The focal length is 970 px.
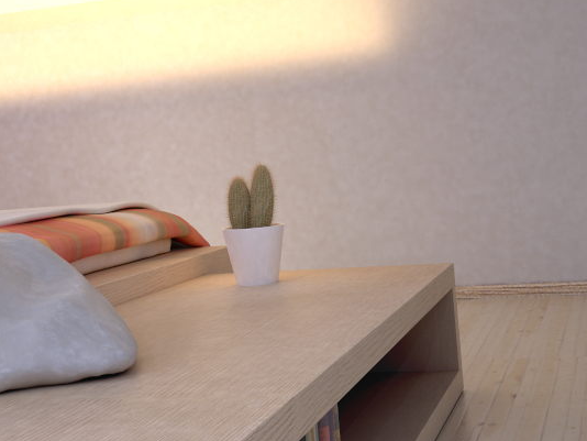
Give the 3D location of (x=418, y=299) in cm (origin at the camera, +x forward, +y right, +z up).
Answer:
(190, 24, -15)

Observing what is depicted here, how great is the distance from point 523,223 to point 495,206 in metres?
0.12

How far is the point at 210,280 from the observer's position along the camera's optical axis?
2.39m

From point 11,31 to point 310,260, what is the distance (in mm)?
1668

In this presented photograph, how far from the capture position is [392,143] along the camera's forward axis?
378cm

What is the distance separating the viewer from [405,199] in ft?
12.4

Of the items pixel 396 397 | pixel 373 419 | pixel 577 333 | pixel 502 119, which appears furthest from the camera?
pixel 502 119

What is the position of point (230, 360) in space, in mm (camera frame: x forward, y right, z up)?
(1406, -90, -198)

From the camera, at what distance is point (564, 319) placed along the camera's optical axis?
315 centimetres

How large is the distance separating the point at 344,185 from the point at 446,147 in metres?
0.43

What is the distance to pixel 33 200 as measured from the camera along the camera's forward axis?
429 centimetres

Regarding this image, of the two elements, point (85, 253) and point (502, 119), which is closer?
point (85, 253)

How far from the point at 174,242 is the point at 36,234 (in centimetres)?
76

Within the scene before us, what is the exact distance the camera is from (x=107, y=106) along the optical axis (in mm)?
4143

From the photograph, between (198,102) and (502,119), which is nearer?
(502,119)

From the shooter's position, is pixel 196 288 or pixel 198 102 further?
pixel 198 102

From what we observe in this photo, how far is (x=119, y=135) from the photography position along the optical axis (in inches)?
163

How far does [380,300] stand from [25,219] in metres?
0.83

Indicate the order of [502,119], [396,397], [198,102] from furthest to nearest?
[198,102] > [502,119] > [396,397]

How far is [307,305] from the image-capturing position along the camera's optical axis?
1865 mm

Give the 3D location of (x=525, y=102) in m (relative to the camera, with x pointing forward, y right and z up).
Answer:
(3.61, 0.87, 0.44)

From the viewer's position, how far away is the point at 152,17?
13.3 feet

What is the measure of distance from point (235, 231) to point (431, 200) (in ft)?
5.53
